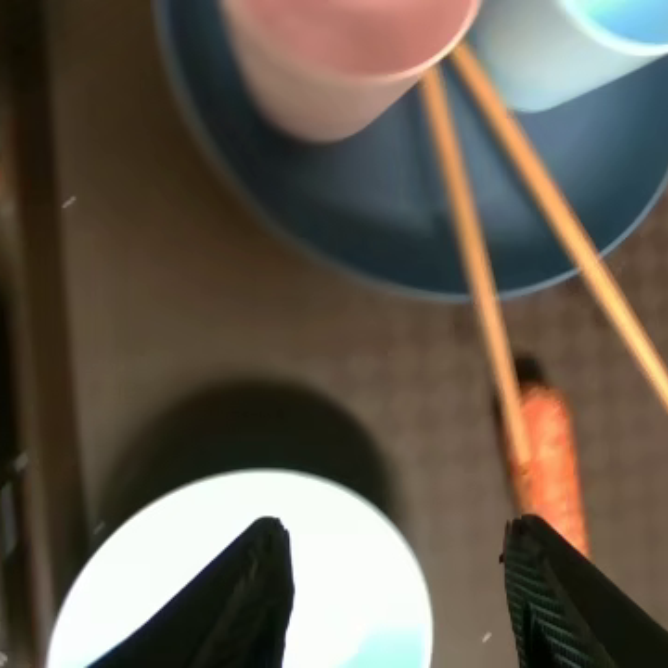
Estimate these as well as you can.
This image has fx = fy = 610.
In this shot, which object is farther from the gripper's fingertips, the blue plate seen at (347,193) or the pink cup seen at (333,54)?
The blue plate
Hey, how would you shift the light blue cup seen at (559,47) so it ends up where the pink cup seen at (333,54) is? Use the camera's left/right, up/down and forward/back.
2.8 in to the left, 0.7 in down, 1.3 in back
